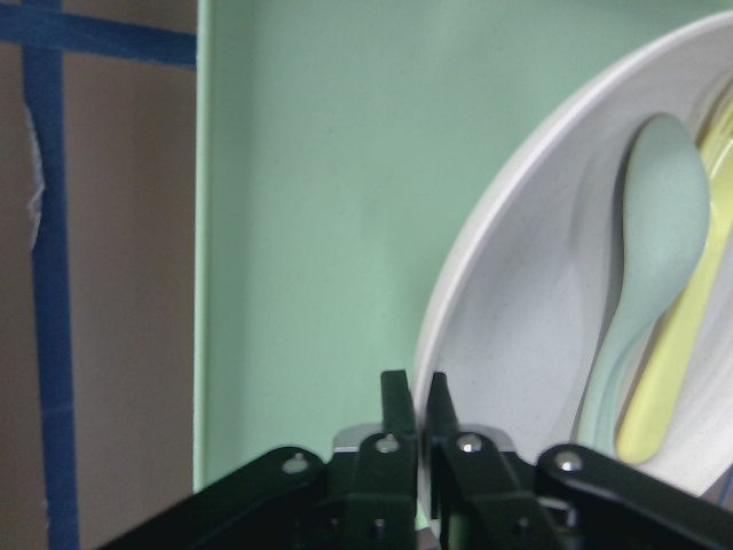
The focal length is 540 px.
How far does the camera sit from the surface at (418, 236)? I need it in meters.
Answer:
0.233
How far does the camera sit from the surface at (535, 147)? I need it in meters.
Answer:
0.128
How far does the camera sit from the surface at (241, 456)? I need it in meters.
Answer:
0.227
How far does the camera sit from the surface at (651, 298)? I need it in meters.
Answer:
0.167
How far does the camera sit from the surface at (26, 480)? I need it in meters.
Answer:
0.193
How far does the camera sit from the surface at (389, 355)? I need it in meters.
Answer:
0.248
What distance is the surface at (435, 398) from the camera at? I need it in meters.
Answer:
0.137
